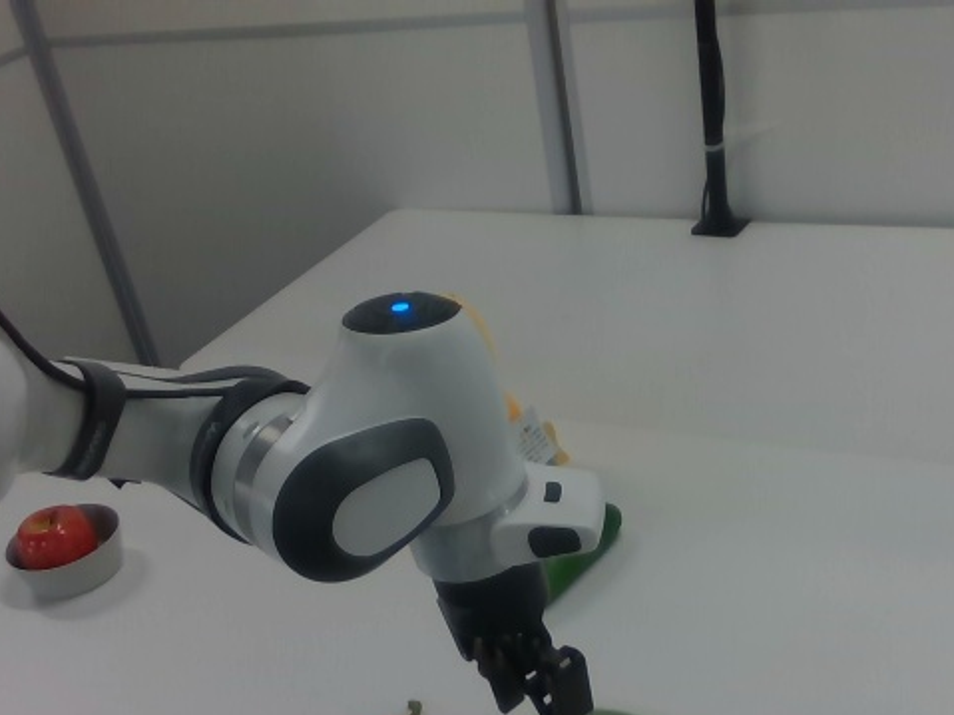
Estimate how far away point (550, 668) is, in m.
0.81
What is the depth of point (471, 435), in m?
0.71
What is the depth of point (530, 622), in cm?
79.9
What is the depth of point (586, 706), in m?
0.83
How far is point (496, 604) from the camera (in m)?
0.78
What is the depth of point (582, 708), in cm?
82.8
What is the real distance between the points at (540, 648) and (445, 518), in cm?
13.0
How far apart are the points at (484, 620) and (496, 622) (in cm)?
0.8
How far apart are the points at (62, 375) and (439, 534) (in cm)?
23.3
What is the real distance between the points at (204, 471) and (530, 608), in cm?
22.8
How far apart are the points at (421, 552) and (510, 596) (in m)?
0.07
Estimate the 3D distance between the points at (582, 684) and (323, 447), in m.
0.26
